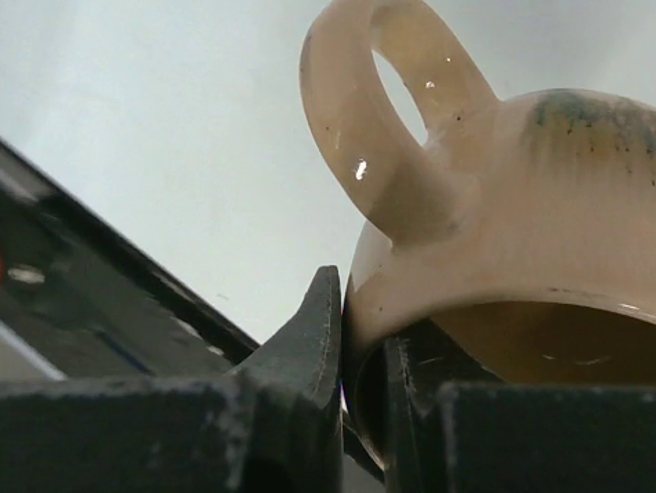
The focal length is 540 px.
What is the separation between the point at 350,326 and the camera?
4.32 inches

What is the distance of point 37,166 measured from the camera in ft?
1.292

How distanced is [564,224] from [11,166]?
413 mm

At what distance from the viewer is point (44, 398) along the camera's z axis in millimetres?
36

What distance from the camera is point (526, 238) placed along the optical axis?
0.088m

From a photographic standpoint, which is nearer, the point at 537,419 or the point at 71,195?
the point at 537,419

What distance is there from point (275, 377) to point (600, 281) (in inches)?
2.04

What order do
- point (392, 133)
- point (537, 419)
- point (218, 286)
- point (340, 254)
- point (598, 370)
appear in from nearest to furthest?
point (537, 419) → point (392, 133) → point (598, 370) → point (340, 254) → point (218, 286)

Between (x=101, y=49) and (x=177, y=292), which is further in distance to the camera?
(x=177, y=292)

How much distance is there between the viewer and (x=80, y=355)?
0.439 m

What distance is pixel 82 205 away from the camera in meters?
0.394

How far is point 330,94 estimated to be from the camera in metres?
0.087

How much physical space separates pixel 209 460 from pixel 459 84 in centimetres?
13.1

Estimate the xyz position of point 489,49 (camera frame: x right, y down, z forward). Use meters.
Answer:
(0.084, -0.103, 0.270)

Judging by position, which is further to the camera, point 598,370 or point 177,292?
point 177,292

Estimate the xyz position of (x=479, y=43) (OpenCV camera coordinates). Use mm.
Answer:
(79, -106, 270)

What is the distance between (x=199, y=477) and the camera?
0.032 meters

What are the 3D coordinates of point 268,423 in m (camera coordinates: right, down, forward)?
(-0.005, 0.014, 0.044)

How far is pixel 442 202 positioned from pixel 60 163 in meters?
0.359

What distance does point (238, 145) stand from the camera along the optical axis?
13.20 inches

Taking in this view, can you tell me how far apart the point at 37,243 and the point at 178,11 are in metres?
0.207

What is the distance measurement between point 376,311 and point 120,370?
0.377 m

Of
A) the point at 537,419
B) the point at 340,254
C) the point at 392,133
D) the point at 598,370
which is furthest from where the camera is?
the point at 340,254
